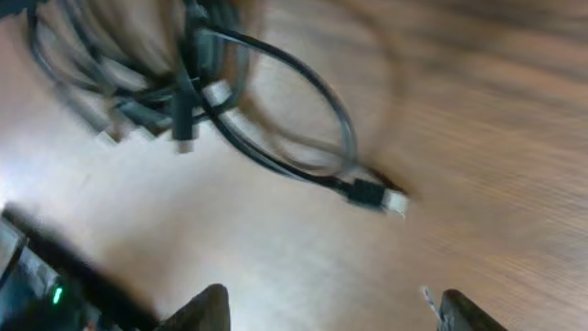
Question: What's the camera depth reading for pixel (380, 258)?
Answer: 7.2 inches or so.

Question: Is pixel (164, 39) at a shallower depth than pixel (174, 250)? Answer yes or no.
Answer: yes

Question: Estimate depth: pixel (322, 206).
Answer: About 7.5 inches.

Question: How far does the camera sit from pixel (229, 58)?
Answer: Pixel (229, 58) sits about 7.3 inches away.

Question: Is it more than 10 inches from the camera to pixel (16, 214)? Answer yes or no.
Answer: yes

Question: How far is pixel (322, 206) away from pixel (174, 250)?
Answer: 6.8 inches

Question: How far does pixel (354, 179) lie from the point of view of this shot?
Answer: The camera is 6.7 inches from pixel (354, 179).

